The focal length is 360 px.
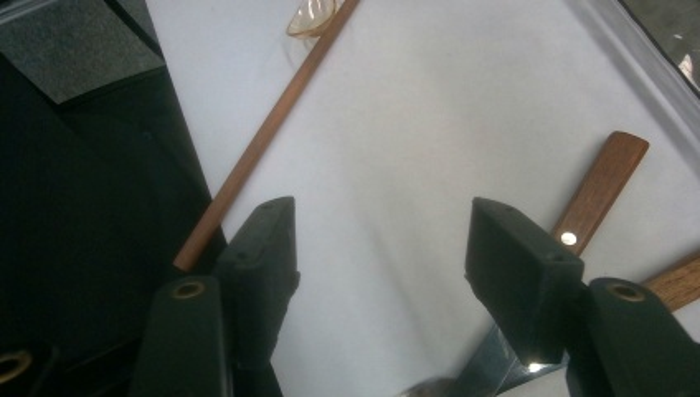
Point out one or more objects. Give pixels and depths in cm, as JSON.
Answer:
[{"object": "wooden-handled utensil", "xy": [601, 187], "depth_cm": 16.1}]

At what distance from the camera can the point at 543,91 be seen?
0.18 metres

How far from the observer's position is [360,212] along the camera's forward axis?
0.17m

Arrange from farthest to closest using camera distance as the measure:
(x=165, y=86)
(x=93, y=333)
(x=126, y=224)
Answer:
1. (x=165, y=86)
2. (x=126, y=224)
3. (x=93, y=333)

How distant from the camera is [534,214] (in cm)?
17.0

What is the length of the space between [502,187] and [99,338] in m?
0.20

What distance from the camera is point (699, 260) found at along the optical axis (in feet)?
0.50

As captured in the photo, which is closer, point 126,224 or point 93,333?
point 93,333

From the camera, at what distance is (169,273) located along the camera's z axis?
185 millimetres

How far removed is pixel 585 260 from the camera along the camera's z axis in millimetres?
164

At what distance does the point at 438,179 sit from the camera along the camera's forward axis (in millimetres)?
177

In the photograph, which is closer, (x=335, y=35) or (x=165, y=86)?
(x=335, y=35)

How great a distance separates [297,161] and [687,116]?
19.6cm

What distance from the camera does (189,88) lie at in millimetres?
194

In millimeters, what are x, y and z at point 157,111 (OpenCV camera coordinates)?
(-162, -73, 301)

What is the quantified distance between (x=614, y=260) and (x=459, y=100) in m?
0.10

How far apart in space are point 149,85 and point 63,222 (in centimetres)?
19.9

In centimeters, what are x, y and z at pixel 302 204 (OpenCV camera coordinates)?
(-2.3, 0.3, 17.7)
